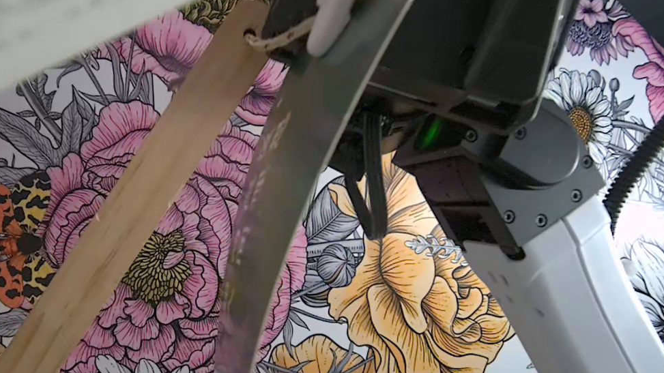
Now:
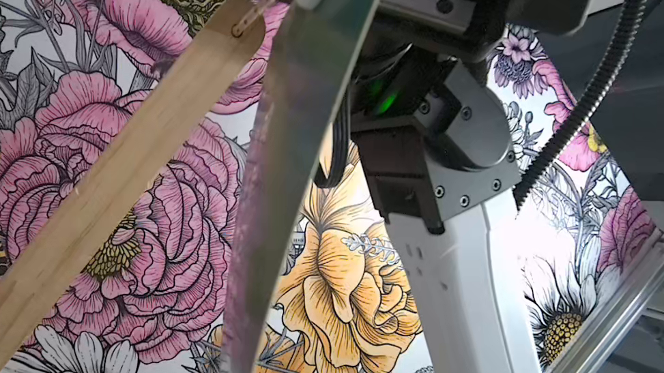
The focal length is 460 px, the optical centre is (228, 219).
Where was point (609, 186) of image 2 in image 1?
out of view
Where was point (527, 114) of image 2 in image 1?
[612, 82]
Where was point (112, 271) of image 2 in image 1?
[165, 295]
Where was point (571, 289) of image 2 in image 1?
out of view
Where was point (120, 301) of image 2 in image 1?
[175, 325]
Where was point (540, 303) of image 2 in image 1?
[656, 295]
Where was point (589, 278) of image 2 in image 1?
out of view
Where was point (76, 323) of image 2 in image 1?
[135, 351]
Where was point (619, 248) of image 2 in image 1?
out of view
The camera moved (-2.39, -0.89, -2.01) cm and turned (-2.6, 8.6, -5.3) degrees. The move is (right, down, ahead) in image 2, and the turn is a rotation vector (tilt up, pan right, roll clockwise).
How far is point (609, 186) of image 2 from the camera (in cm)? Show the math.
Same point in image 1: out of view, so can't triangulate
Depth ~ 75.3 cm
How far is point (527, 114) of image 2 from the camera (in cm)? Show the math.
Same point in image 1: (612, 82)
Lens distortion: small, but non-square pixels can throw off triangulation
Depth ~ 70.2 cm
